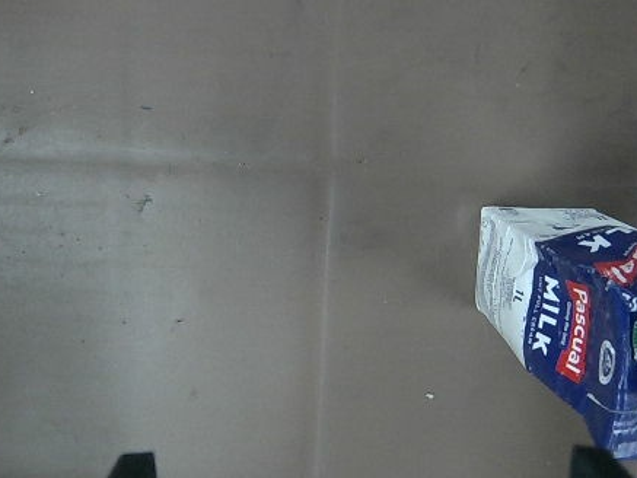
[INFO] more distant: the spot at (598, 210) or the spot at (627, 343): spot at (598, 210)
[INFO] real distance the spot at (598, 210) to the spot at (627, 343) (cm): 19.9
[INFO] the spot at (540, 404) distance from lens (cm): 46.4
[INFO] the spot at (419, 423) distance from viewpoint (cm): 46.5
